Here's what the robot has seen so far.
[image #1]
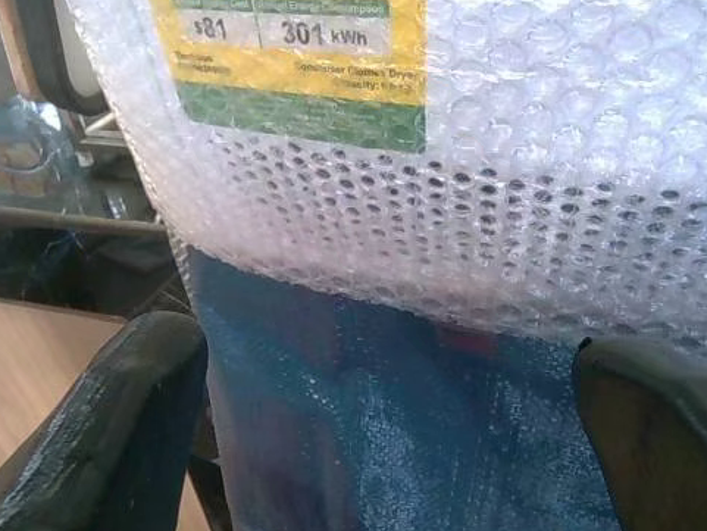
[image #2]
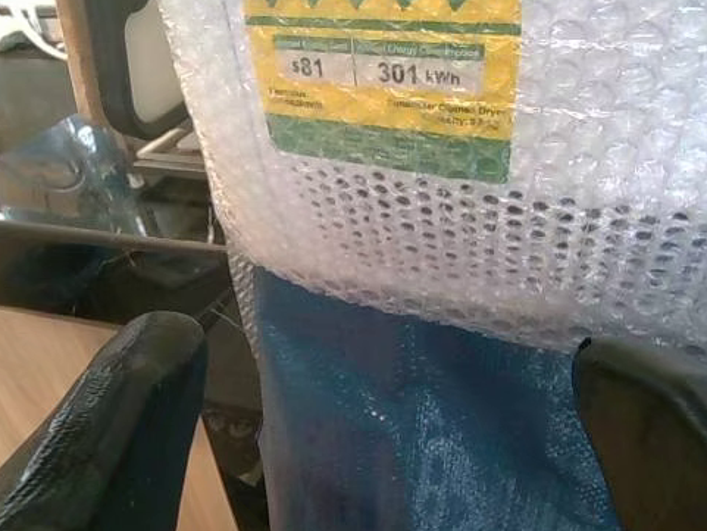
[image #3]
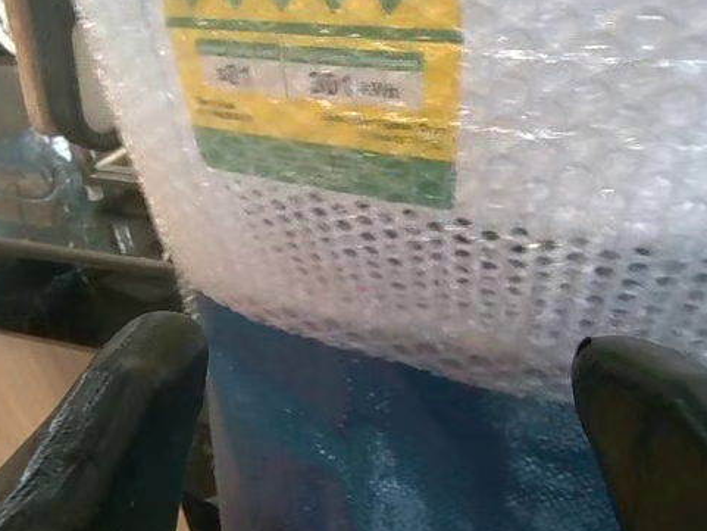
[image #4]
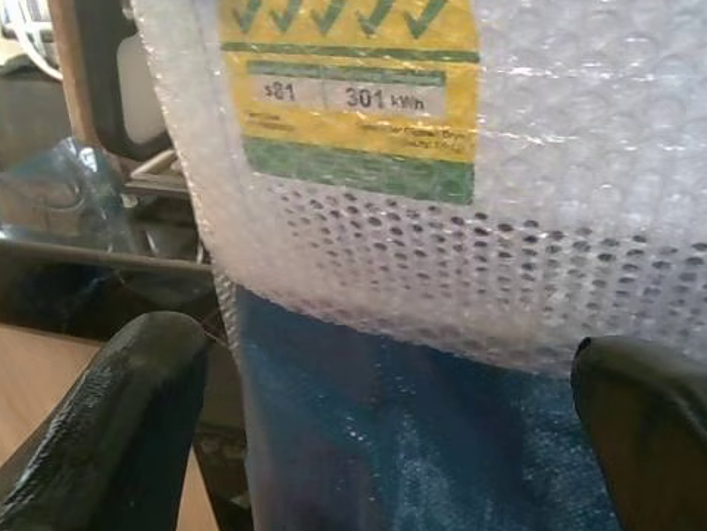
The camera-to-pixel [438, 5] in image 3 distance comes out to 0.13 m.
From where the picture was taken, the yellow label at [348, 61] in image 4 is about 0.17 m away.
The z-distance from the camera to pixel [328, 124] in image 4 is 0.18 m.
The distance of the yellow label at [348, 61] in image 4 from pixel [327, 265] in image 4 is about 0.08 m.
